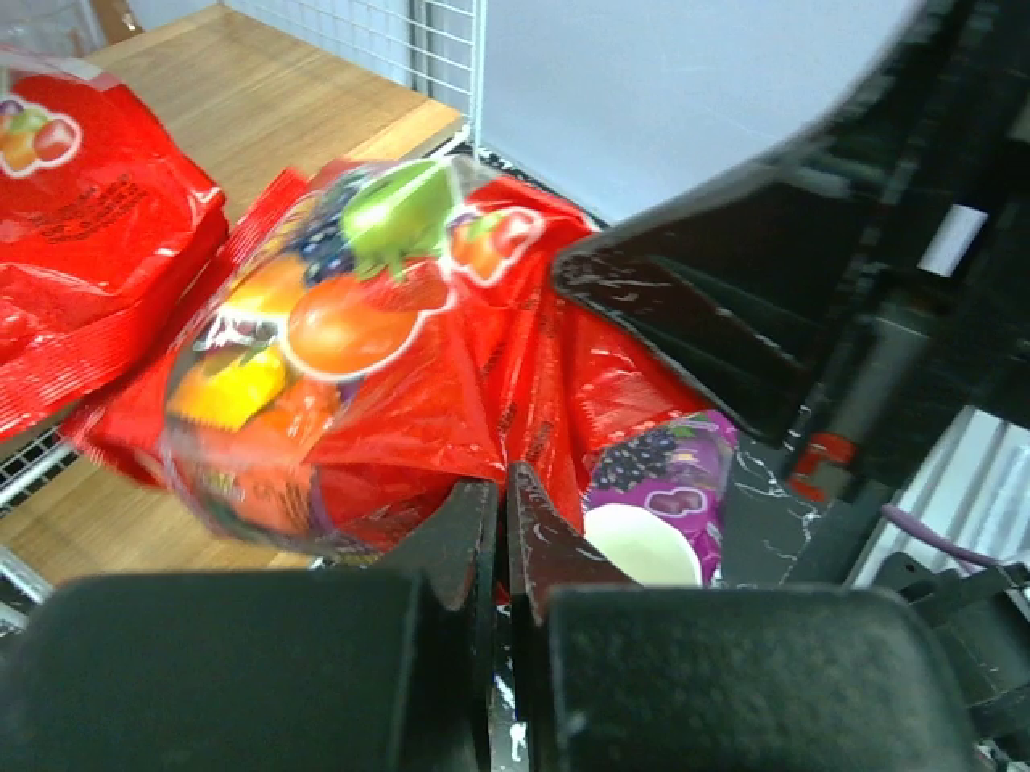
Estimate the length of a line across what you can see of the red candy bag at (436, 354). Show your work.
Real span ≈ 11.9 cm
Opposite edges: (274, 543), (567, 203)
Apparent span = sqrt((567 - 274)^2 + (543 - 203)^2) = 449 px
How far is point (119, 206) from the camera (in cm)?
19.3
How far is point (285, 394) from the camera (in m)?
0.148
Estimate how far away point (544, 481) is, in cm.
14.4
